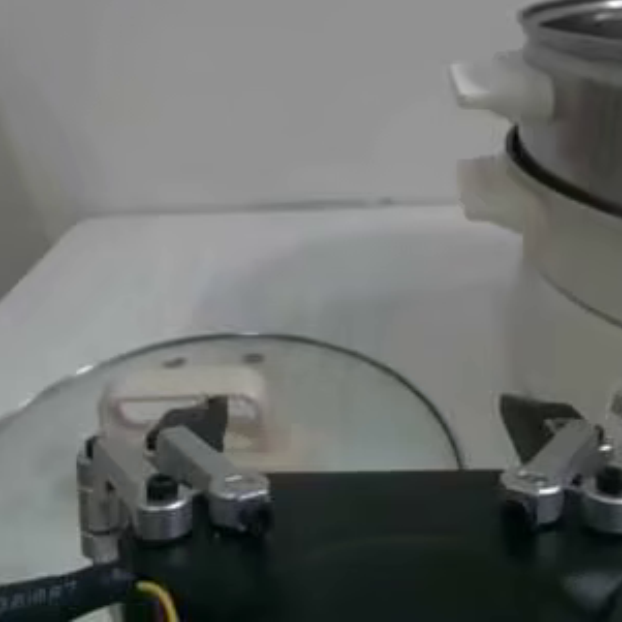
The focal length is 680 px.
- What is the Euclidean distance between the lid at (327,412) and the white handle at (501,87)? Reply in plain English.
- I get 212 millimetres.
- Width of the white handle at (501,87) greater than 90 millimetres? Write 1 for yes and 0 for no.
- 0
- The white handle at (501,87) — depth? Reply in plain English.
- Roughly 331 millimetres from the viewpoint.
